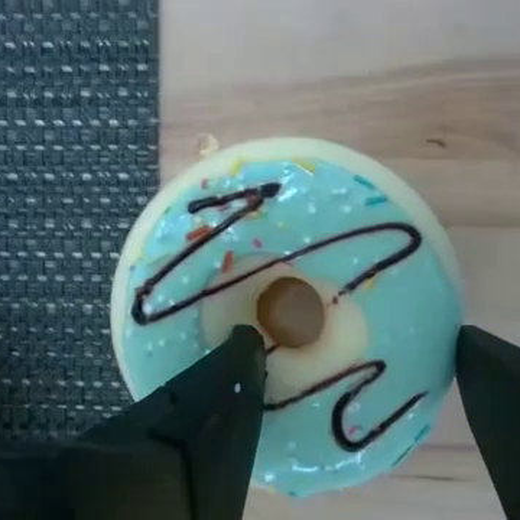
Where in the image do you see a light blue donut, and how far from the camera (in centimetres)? 285,312, 10.6cm
